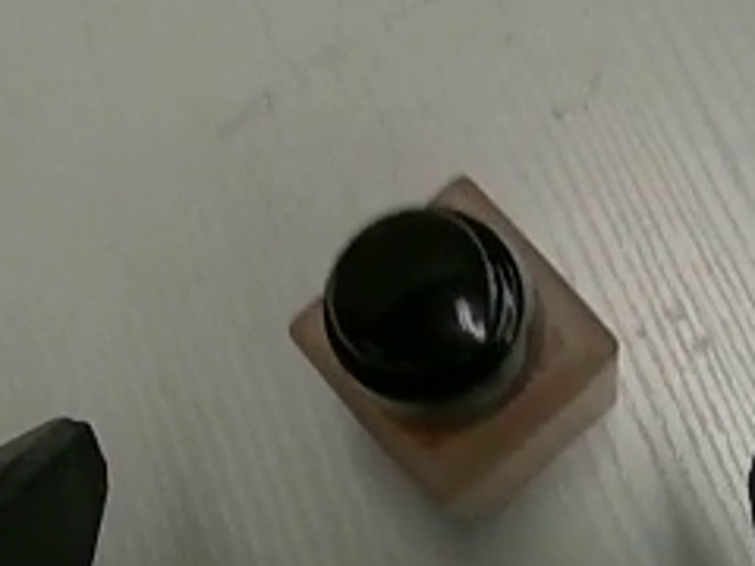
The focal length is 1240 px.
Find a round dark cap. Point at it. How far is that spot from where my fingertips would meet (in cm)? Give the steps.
Where the fingertips would meet: at (423, 454), depth ≈ 14.9 cm
Round dark cap: at (423, 300), depth ≈ 12.3 cm
Ahead = object depth - fingertip depth = 12.3 - 14.9 = -2.6 cm
Right of the fingertips ≈ 0.1 cm
Down from the fingertips ≈ -1.8 cm
Distance = √(ahead² + right² + down²) = √((-2.6)² + 0.1² + (-1.8)²) = 3.2 cm
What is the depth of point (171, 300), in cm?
22.8
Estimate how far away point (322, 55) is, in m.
0.232
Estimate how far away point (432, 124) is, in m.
0.228
